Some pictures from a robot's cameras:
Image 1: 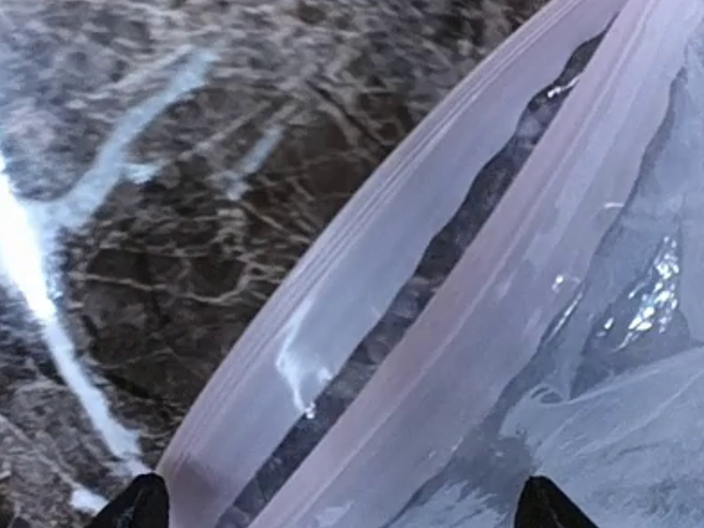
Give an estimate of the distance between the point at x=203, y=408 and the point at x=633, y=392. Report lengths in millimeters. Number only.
92

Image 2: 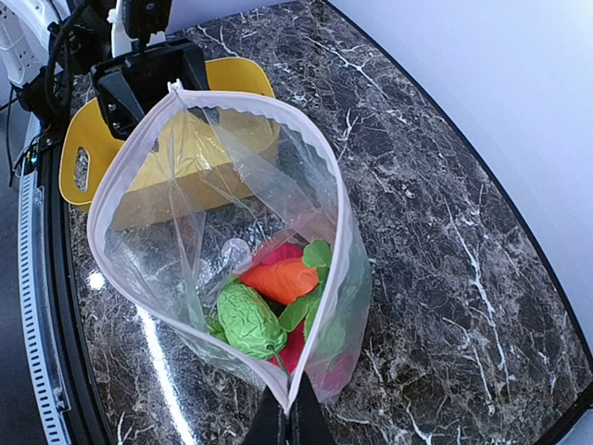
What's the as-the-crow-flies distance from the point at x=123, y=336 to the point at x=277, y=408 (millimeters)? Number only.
394

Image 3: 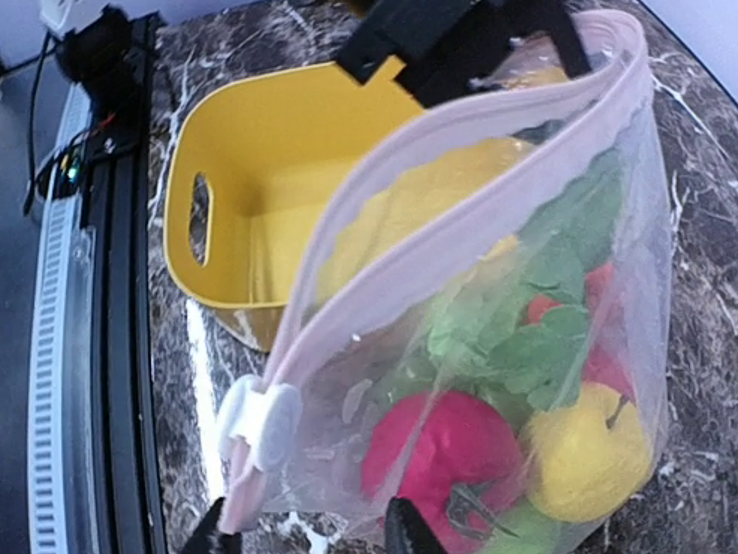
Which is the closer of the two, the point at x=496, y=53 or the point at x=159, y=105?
point at x=496, y=53

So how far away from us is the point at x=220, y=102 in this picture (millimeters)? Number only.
387

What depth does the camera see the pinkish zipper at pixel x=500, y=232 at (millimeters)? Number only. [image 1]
103

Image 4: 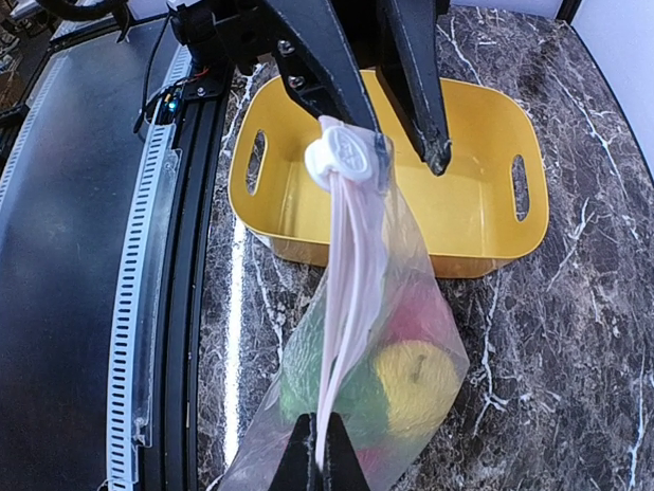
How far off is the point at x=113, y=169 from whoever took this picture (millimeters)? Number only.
490

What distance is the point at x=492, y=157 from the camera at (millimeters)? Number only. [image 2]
490

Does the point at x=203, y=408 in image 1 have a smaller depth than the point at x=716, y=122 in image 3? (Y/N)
Y

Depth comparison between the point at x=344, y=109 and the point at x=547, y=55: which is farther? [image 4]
point at x=547, y=55

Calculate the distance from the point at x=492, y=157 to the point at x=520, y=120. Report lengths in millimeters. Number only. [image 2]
100

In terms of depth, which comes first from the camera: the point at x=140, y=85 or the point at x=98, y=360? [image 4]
point at x=98, y=360

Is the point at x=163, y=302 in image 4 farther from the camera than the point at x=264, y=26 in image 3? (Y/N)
N

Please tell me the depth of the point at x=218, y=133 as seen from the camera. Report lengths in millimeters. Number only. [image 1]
92

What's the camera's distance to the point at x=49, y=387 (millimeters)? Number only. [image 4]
374

